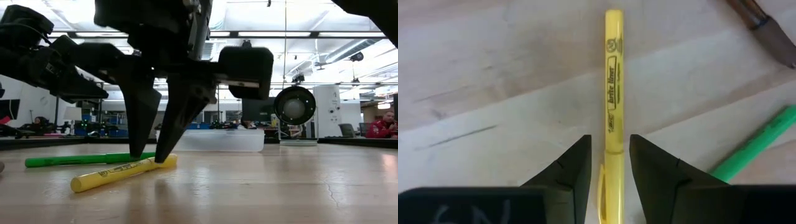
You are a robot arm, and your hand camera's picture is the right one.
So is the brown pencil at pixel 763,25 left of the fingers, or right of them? Right, as far as I can tell.
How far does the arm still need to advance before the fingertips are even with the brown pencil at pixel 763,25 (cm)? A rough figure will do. About 3 centimetres, forward only.
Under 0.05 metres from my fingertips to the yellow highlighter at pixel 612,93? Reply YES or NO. YES
